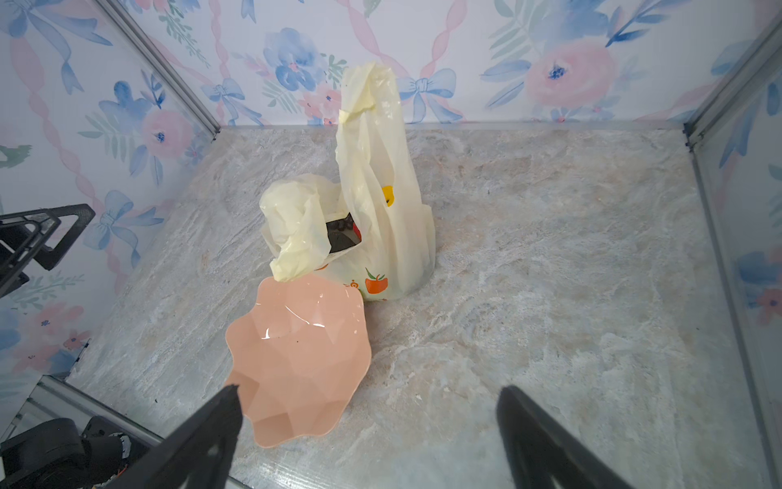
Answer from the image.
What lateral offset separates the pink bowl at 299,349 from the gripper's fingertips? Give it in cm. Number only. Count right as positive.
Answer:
-13.2
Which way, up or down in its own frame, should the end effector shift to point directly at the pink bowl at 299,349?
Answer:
down
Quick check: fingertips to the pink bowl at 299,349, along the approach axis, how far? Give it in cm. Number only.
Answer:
28.8
